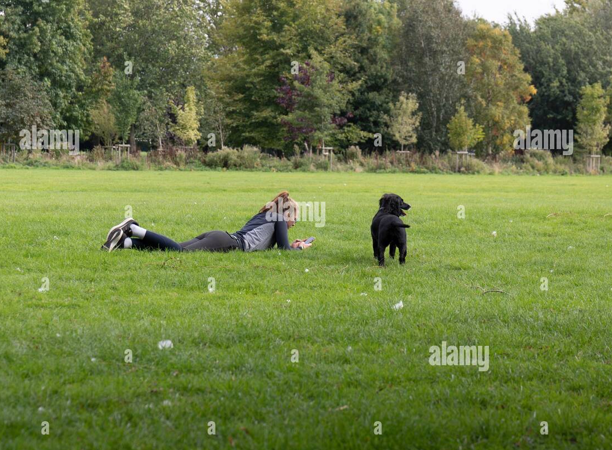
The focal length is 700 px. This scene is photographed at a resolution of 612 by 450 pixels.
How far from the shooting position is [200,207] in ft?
51.5

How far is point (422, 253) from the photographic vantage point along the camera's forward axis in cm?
1054

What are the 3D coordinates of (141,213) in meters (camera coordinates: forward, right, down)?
(14.18, -3.34, -0.24)

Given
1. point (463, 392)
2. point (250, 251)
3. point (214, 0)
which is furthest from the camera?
point (214, 0)

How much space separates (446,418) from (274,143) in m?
49.3

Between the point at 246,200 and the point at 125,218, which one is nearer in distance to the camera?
the point at 125,218

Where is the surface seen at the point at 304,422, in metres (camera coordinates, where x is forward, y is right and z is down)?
(4.02, -0.01, 1.14)

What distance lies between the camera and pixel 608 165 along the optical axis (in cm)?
4711

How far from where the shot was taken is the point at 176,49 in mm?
62768

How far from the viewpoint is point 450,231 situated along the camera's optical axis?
1299cm

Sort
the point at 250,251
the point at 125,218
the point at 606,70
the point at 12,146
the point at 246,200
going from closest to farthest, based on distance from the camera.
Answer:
1. the point at 250,251
2. the point at 125,218
3. the point at 246,200
4. the point at 12,146
5. the point at 606,70

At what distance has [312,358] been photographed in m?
5.23

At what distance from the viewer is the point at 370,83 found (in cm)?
5445

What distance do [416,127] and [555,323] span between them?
50904 millimetres

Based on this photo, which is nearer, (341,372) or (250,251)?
(341,372)

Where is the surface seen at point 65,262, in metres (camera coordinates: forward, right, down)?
(8.87, -3.06, 0.48)

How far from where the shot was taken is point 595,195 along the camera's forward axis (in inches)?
907

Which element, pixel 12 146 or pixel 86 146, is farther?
pixel 86 146

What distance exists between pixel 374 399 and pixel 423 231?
874cm

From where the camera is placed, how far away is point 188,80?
6630 centimetres

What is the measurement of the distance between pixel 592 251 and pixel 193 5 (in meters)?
63.1

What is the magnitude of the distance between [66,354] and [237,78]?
164 feet

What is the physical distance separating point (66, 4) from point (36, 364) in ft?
178
